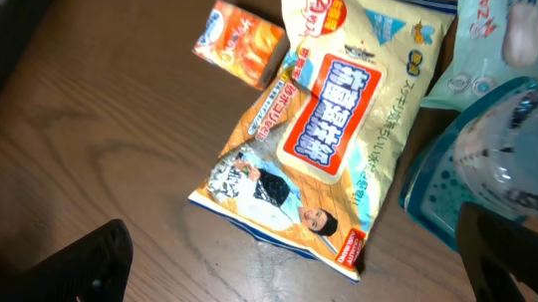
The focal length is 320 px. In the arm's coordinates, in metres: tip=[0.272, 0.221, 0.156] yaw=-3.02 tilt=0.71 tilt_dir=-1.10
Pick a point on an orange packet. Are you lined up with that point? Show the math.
Orange packet: at (242, 42)
Going straight down, the gripper lands at: (338, 216)
Error right in the picture ≈ -0.074 m
Error up in the picture ≈ 0.138 m
Picture right, in the arm's axes = (cos(yaw), sin(yaw)) = (cos(-3.02), sin(-3.02)) = (-0.993, -0.121)
Picture up, in the arm's axes = (-sin(yaw), cos(yaw)) = (0.121, -0.993)
Move = error right × picture right + error up × picture up = -0.074 × (-0.993, -0.121) + 0.138 × (0.121, -0.993) = (0.090, -0.128) m
Target = tip + move = (0.272, 0.221) + (0.090, -0.128) = (0.362, 0.093) m
Distance to move = √(0.090² + (-0.128)²) = 0.156 m
Lined up (within 0.02 m)? 0.156 ≥ 0.02, so no
